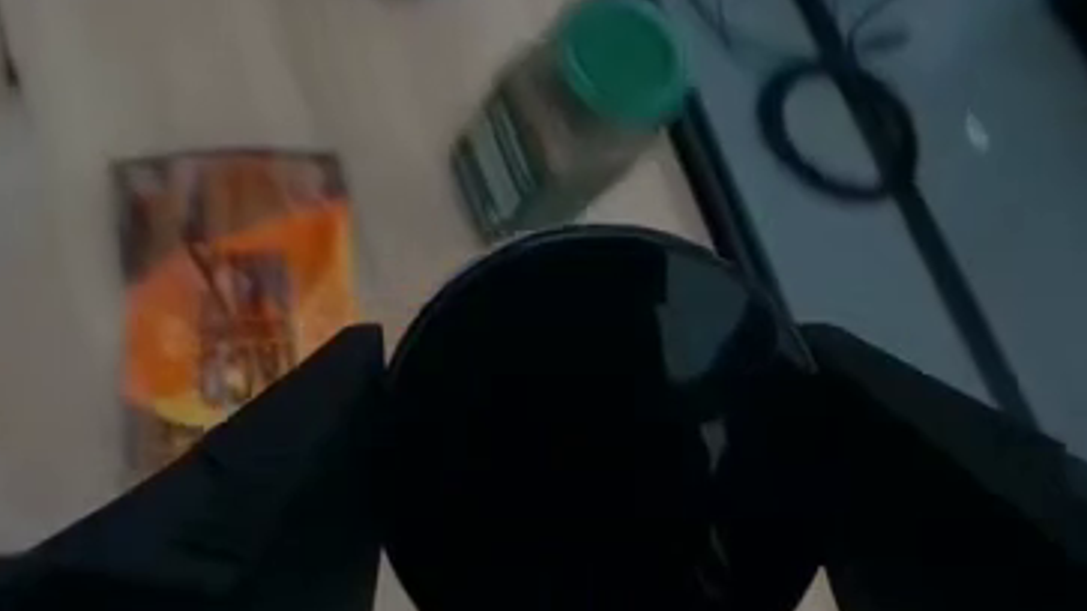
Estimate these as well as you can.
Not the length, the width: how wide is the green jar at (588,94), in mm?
~49 mm
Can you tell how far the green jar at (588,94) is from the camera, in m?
~0.279 m
